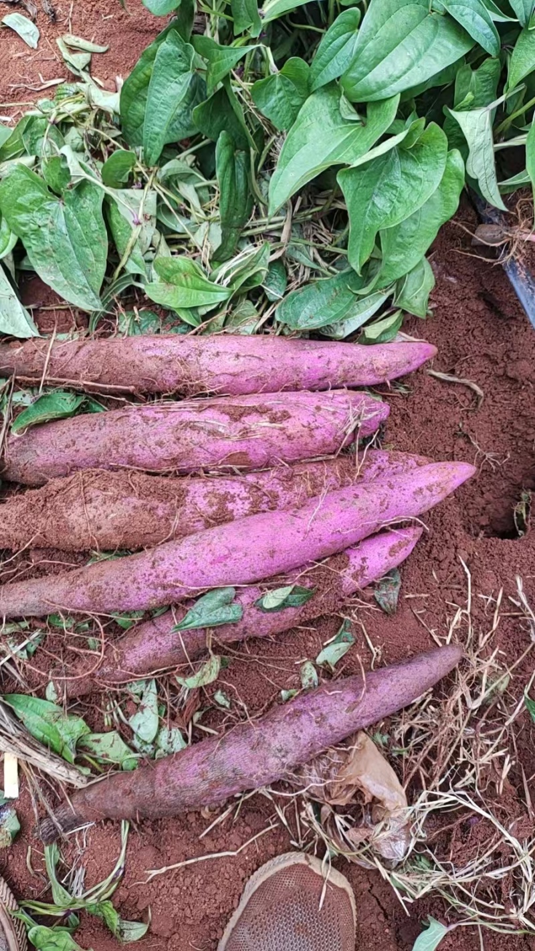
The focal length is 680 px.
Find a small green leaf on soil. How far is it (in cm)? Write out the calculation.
Position in the image: (47, 410)
Edge pixels: (11, 425), (83, 394)
Size in pixels = sqrt((83 - 11)^2 + (425 - 394)^2) = 78 px
Physical size ≈ 6.8 cm
Depth = focal length * physical size / size in pixels = 680 * 6.8 / 78 = 59.3 cm
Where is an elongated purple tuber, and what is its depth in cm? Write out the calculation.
Position in the image: (255, 748)
Edge pixels: (44, 837), (460, 657)
Size in pixels = sqrt((460 - 44)^2 + (837 - 657)^2) = 453 px
Physical size ≈ 36.9 cm
Depth = focal length * physical size / size in pixels = 680 * 36.9 / 453 = 55.4 cm
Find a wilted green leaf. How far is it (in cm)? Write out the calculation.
Position in the image: (165, 92)
Edge pixels: (148, 164), (180, 35)
Size in pixels = sqrt((180 - 148)^2 + (164 - 35)^2) = 133 px
Physical size ≈ 11.3 cm
Depth = focal length * physical size / size in pixels = 680 * 11.3 / 133 = 57.8 cm
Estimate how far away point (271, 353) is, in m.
0.610
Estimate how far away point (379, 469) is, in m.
0.606
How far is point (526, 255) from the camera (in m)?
0.643
